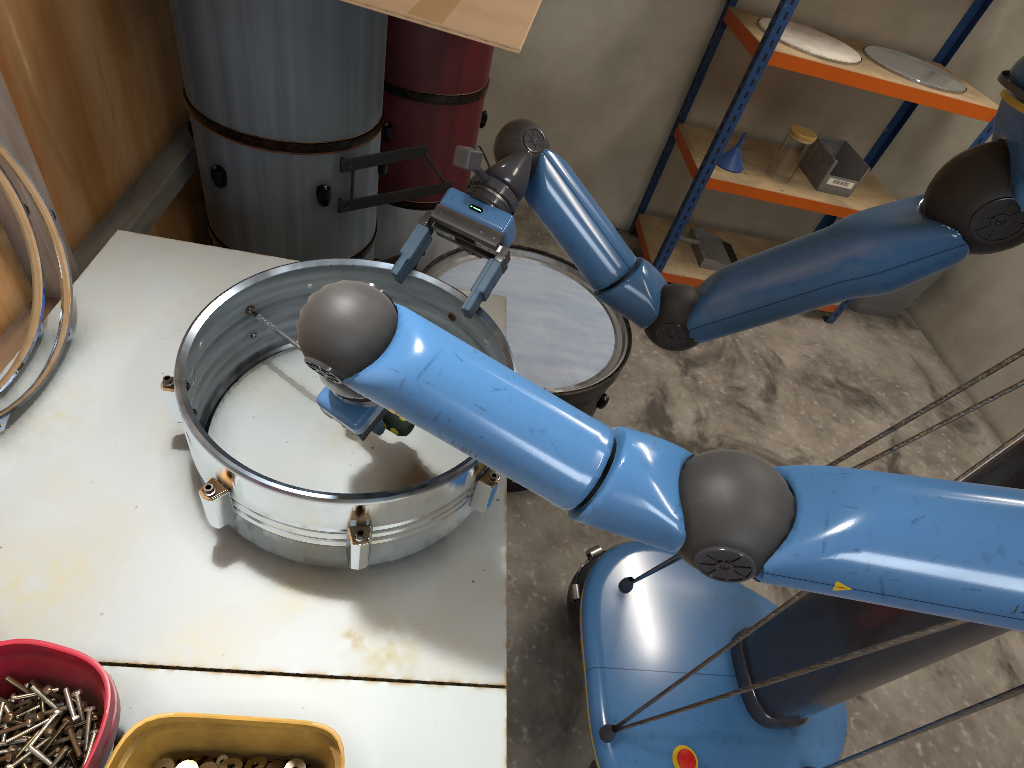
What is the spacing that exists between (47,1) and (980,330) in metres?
3.099

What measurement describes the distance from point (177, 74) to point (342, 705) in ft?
4.330

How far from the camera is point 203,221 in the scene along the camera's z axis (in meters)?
1.495

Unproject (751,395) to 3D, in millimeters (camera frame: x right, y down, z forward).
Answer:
(883, 42, 2137)

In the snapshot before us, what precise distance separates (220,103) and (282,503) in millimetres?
869

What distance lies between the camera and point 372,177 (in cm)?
128.9

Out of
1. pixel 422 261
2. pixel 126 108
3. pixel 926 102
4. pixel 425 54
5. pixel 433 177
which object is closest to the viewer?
pixel 126 108

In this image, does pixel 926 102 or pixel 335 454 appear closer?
pixel 335 454

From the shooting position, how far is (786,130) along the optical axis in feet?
7.889

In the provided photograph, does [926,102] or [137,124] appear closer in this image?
[137,124]

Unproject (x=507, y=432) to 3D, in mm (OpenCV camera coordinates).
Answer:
(-3, 35, 415)

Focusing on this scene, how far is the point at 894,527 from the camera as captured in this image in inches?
14.72

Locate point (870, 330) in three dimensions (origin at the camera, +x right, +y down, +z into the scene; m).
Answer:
(1.625, -0.243, 2.627)

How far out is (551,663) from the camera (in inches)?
52.69

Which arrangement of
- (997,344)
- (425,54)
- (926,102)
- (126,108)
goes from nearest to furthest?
1. (126,108)
2. (425,54)
3. (926,102)
4. (997,344)

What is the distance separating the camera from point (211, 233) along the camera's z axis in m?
1.312

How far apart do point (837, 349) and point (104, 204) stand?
2557 mm

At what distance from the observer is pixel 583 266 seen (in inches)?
31.65

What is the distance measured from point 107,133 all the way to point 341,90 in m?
0.413

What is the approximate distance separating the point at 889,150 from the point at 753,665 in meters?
2.356

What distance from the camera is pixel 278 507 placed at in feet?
1.727

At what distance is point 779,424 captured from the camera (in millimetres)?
2064

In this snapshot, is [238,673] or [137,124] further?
[137,124]
